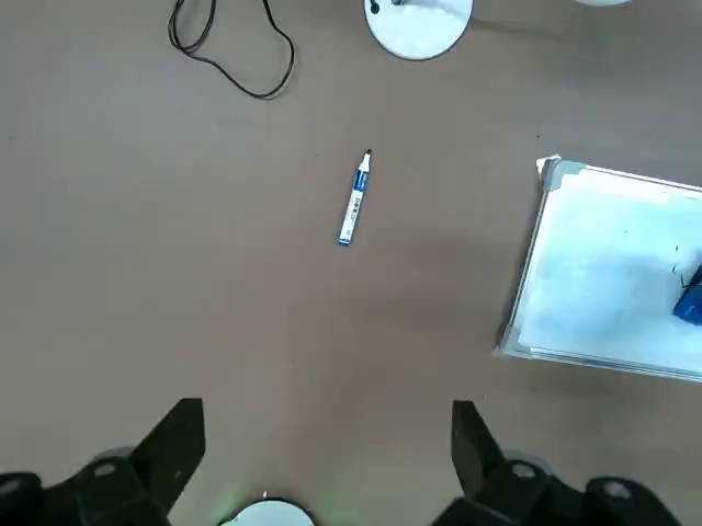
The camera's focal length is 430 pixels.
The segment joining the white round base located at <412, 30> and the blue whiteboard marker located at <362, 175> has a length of 198 mm.
